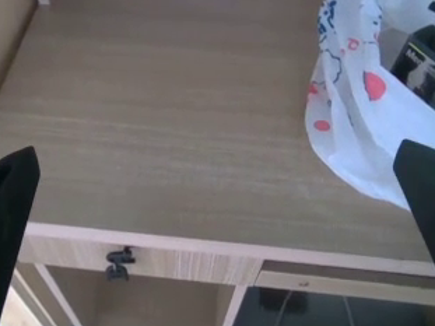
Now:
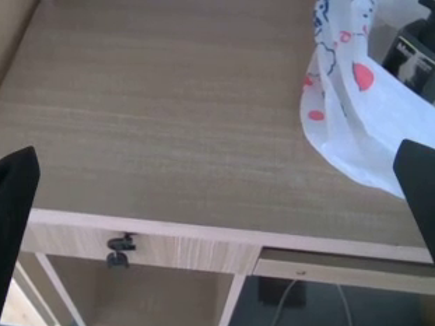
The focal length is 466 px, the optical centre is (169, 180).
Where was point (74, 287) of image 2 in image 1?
[74, 296]
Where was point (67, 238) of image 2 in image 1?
[66, 251]
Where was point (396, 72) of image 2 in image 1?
[405, 79]
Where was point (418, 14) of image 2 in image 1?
[428, 20]
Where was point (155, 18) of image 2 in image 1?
[156, 24]
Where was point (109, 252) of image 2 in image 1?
[108, 265]
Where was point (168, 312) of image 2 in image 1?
[169, 318]
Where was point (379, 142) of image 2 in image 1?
[387, 152]
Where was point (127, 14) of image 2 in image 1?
[127, 20]
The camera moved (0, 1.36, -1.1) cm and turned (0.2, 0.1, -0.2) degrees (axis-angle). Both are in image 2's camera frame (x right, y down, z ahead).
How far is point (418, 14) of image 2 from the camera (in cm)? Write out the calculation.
Same point in image 1: (428, 20)
Lens distortion: small
Without the rotation = (428, 20) rotated by (-0.2, -0.1, 0.2) degrees = (427, 23)
Disparity in x = 427 − 418 = 9 px, too small to triangulate
Depth by eye ≈ 56.5 cm
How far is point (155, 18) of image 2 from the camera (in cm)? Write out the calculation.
Same point in image 1: (156, 24)
Lens distortion: small
Without the rotation = (156, 24) rotated by (-0.2, -0.1, 0.2) degrees = (156, 26)
Disparity in y = 26 − 18 = 8 px, too small to triangulate
Depth by eye ≈ 61.0 cm
